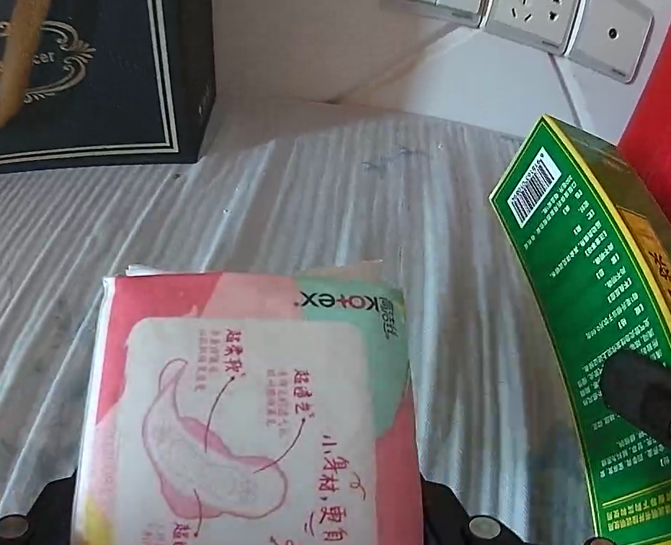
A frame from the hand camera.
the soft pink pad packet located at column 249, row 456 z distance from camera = 3 in
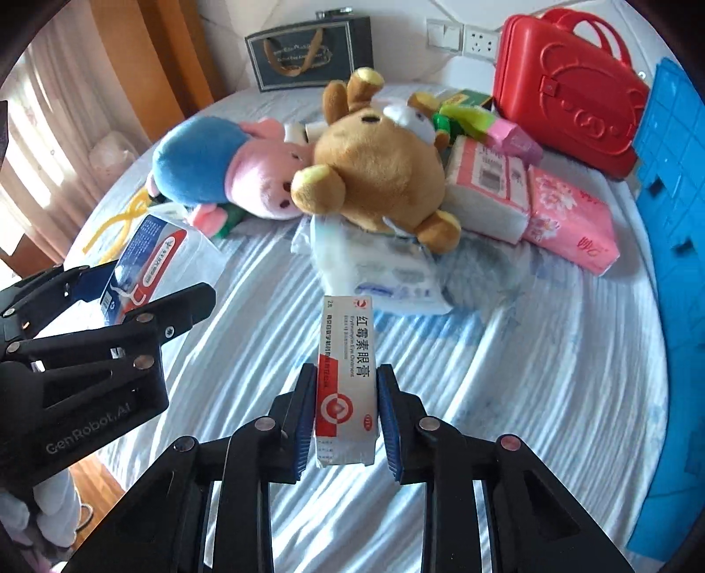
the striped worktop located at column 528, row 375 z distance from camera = 7 in
